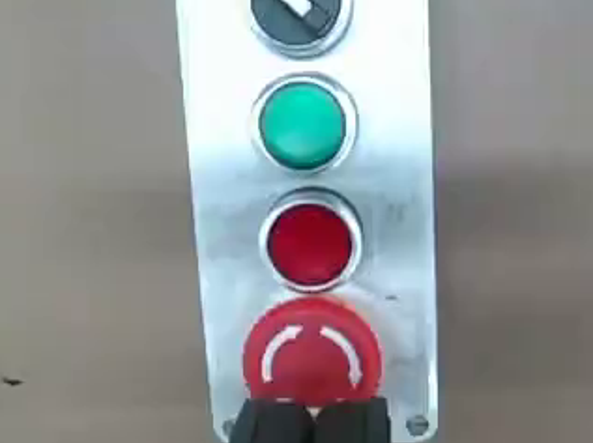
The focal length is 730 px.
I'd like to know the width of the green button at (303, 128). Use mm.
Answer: 23 mm
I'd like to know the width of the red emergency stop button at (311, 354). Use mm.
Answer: 37 mm
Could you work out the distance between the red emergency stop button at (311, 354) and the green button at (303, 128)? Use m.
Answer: 0.062 m
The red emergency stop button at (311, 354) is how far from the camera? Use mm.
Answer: 199 mm
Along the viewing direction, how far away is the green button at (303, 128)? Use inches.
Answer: 7.8 in
